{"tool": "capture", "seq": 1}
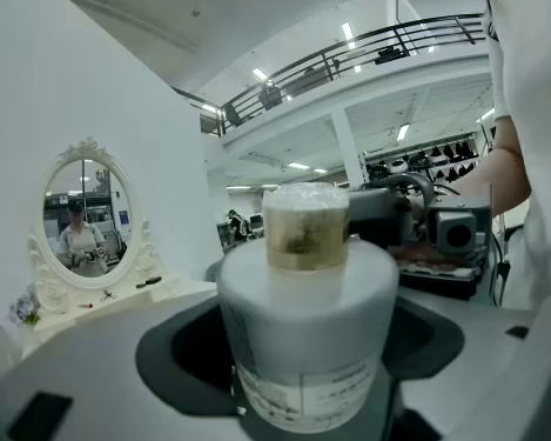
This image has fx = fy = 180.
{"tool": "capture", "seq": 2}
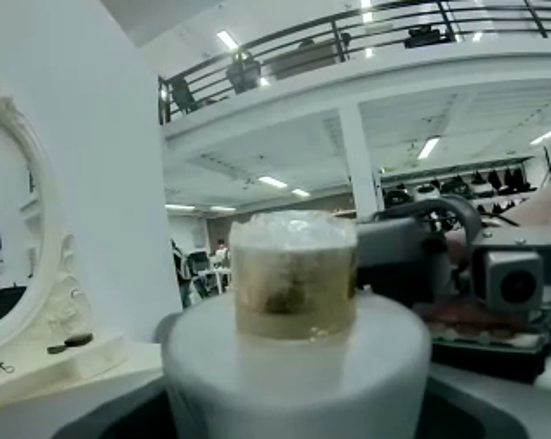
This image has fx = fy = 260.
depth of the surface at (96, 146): 0.84 meters
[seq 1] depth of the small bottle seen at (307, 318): 0.06 meters
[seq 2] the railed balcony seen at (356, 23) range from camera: 2.97 meters
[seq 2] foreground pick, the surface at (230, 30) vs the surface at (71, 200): The surface at (71, 200)
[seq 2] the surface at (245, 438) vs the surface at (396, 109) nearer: The surface at (245, 438)
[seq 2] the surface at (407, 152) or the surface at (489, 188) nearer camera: The surface at (489, 188)
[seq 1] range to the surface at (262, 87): 2.99 meters
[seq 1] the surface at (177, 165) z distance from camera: 1.10 meters
